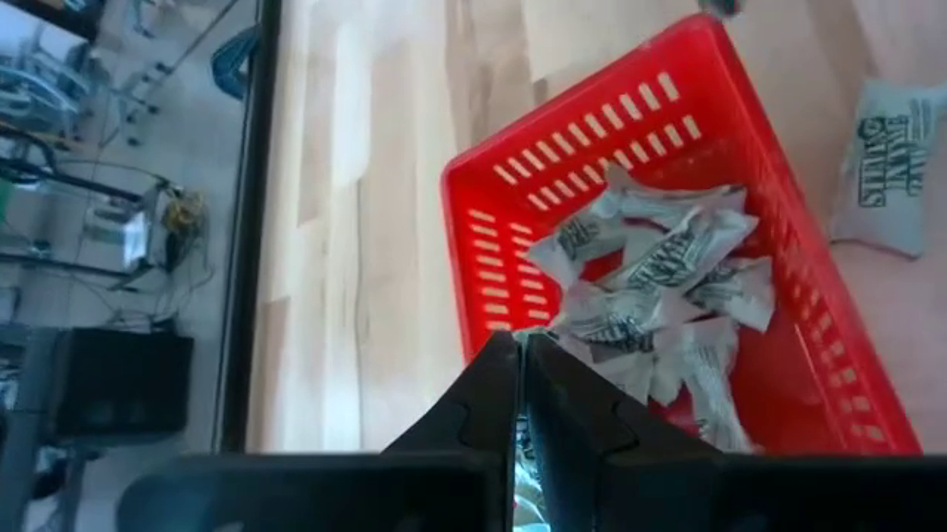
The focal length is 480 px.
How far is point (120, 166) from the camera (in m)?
3.597
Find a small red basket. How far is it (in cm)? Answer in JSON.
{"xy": [662, 116], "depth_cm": 17.5}
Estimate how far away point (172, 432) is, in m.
2.335
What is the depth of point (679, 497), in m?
0.041
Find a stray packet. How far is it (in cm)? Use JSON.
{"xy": [879, 206], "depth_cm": 14.6}
